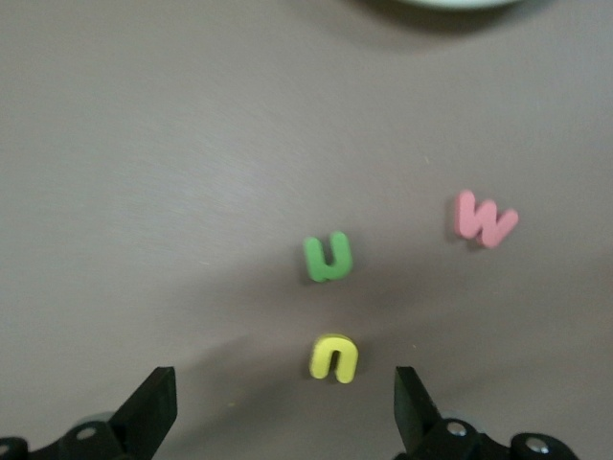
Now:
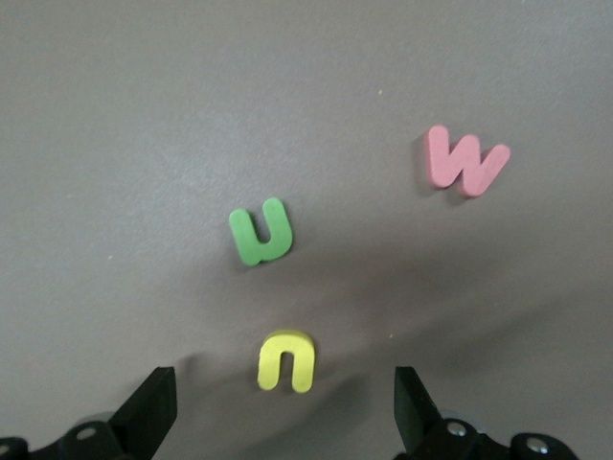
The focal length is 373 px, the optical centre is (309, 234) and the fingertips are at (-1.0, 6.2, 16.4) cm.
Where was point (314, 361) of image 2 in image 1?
[357, 360]
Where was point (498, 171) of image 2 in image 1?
[508, 229]
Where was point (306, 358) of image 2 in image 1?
[351, 357]
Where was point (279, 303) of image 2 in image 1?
[335, 312]
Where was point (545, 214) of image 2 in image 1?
[538, 265]
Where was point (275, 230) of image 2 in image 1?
[338, 256]
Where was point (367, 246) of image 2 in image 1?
[405, 276]
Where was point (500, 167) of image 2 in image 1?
[510, 227]
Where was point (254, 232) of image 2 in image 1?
[322, 256]
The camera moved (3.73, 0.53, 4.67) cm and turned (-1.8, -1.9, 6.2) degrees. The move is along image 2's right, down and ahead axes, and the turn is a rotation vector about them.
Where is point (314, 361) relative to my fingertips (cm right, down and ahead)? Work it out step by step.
Same point in image 1: (357, 360)
Lens distortion: small
Without the rotation = (357, 360) rotated by (1.8, 1.9, -6.2) degrees = (382, 341)
Disparity in x = 382 − 314 = 68 px
Pixels from centre = 382 − 309 = 73 px
Depth = (focal length × move right − pixels from centre × move ahead) / disparity = (373 × 3.73 − 73 × 4.67) / 68 = (1391.29 − 340.91) / 68 = 1050.38 / 68 = 15.4 cm
Right of the camera = (x − centre x) × depth / focal length = (314 − 309) × 15.4 / 373 = 0.2 cm
Down from the camera = (y − centre y) × depth / focal length = (361 − 234) × 15.4 / 373 = 5.2 cm
Offset = (right, down, depth) − fingertips = (0.2, 5.2, 15.4) − (-1.0, 6.2, 16.4) = (1.2, -1.0, -1.0) cm
If I closed now, would that point be between the fingertips? maybe
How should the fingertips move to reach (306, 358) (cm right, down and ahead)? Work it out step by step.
Same point in image 1: (351, 357)
Lens distortion: small
Without the rotation = (351, 357) rotated by (1.8, 1.9, -6.2) degrees = (375, 339)
Disparity in x = 375 − 306 = 69 px
Pixels from centre = 375 − 309 = 66 px
Depth = (focal length × move right − pixels from centre × move ahead) / disparity = (373 × 3.73 − 66 × 4.67) / 69 = (1391.29 − 308.22) / 69 = 1083.07 / 69 = 15.7 cm
Right of the camera = (x − centre x) × depth / focal length = (306 − 309) × 15.7 / 373 = -0.1 cm
Down from the camera = (y − centre y) × depth / focal length = (358 − 234) × 15.7 / 373 = 5.2 cm
Offset = (right, down, depth) − fingertips = (-0.1, 5.2, 15.7) − (-1.0, 6.2, 16.4) = (0.9, -1.0, -0.7) cm
If I closed now, would that point be between the fingertips? yes
